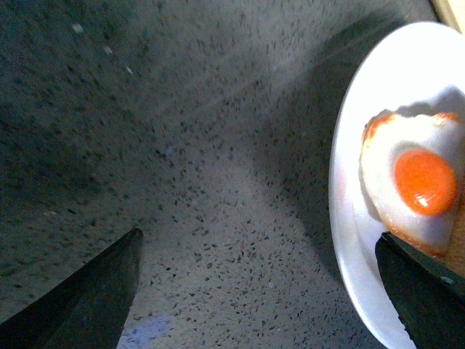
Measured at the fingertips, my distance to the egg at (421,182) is 5 in.
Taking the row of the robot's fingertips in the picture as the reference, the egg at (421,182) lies above it.
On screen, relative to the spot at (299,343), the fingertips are higher.
